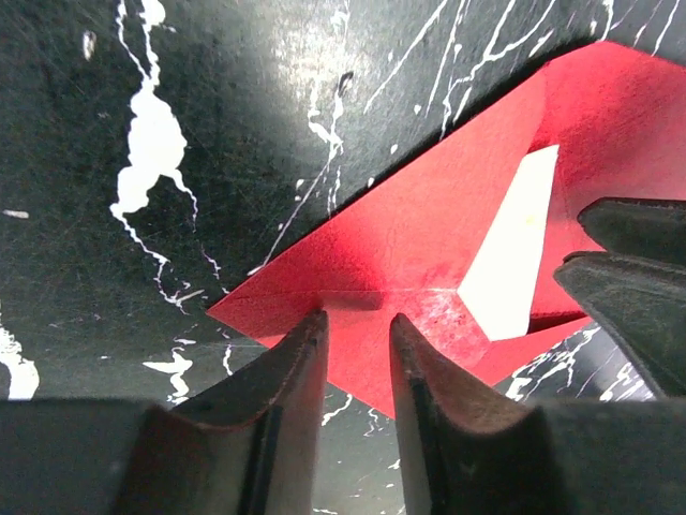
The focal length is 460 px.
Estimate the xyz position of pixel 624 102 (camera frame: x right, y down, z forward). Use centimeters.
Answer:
(8.4, -4.6, 13.4)

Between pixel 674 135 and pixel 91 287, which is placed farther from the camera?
pixel 674 135

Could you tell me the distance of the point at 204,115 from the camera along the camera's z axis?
0.093m

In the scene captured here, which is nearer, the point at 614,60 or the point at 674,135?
the point at 614,60

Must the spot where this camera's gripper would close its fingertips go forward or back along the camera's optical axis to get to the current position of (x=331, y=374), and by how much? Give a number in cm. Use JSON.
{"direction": "forward", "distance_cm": 2.3}

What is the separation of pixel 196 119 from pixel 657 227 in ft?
0.449

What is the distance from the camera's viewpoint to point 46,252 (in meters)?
0.100

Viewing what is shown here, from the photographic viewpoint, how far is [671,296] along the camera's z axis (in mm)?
117

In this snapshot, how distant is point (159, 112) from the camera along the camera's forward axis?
0.293ft

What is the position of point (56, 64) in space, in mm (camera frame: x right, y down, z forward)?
(-47, -32, 78)

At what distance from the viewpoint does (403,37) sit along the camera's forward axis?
0.321ft

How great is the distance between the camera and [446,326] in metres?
0.176

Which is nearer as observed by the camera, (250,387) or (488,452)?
(488,452)

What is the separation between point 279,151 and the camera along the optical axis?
0.105 meters

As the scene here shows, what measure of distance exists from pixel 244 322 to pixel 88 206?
56mm

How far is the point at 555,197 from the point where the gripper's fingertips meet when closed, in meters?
0.077

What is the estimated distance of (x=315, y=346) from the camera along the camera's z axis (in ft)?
0.384

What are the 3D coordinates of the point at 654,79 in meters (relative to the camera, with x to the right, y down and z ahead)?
(0.092, -0.053, 0.132)

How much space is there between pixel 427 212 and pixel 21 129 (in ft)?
0.314

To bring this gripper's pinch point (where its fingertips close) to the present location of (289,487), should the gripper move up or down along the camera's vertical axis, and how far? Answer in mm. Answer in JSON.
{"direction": "down", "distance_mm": 20}

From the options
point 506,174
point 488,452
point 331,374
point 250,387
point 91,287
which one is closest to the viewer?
point 488,452

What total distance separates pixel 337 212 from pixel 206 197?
0.035 metres

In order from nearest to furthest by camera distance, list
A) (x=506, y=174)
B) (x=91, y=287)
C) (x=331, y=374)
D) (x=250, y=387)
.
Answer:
1. (x=250, y=387)
2. (x=91, y=287)
3. (x=506, y=174)
4. (x=331, y=374)

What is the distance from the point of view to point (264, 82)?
93mm

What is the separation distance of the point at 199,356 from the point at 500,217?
0.102 metres

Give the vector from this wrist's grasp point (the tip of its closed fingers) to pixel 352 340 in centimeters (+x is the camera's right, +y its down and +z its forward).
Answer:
(-0.1, 1.0, 1.3)

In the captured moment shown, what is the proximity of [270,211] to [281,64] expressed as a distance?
0.036 metres
